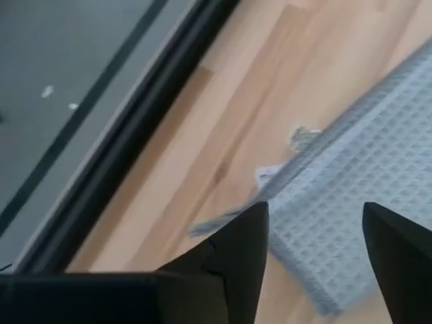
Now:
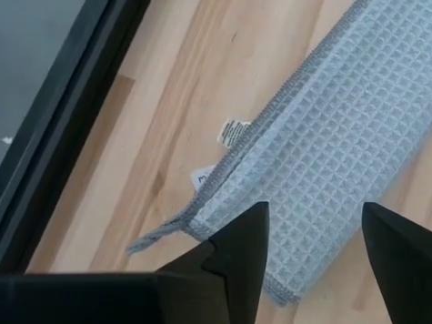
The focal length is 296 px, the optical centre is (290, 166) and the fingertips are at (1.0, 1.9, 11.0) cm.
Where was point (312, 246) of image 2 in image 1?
[366, 261]
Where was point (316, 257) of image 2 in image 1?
[368, 273]
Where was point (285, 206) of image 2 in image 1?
[342, 218]
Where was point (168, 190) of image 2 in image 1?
[229, 182]
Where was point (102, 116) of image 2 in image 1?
[177, 104]
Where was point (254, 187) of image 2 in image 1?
[315, 194]
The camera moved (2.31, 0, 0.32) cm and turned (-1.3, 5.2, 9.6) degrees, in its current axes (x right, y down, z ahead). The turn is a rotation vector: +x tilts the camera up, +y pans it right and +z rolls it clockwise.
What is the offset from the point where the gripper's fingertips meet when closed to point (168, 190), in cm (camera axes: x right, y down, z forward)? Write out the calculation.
In image 1: (229, 182)
Lens distortion: small
Without the rotation = (229, 182) rotated by (1.3, -5.2, -9.6) degrees = (204, 188)
Parallax in x = 204 - 168 = 36 px
Pixels from centre = 204 - 290 = -86 px
Depth = (focal length × move right - pixels from centre × move ahead) / parallax = (296 × 2.31 - (-86) × 0.32) / 36 = (683.76 - (-27.52)) / 36 = 711.28 / 36 = 19.8 cm
Right of the camera = (x - centre x) × depth / focal length = (168 - 290) × 19.8 / 296 = -8.2 cm
Down from the camera = (y - centre y) × depth / focal length = (190 - 166) × 19.8 / 296 = 1.6 cm
From the fingertips = (right, down, depth) - fingertips = (-8.2, 1.6, 19.8) - (1.0, 1.9, 11.0) = (-9.2, -0.3, 8.8) cm
Between the fingers? no
